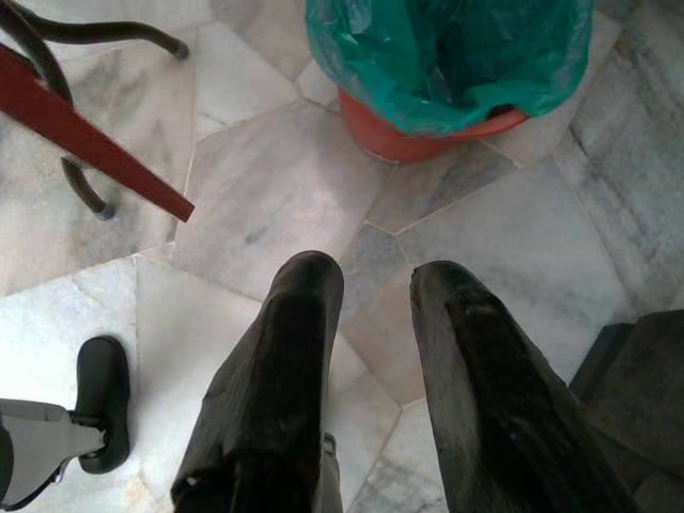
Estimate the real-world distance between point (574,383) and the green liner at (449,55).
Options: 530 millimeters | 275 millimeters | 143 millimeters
530 millimeters
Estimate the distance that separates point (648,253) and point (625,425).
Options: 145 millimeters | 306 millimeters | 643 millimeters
306 millimeters
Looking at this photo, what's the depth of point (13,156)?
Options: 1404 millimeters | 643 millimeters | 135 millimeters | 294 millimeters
643 millimeters
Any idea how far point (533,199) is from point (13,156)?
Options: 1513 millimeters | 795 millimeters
795 millimeters
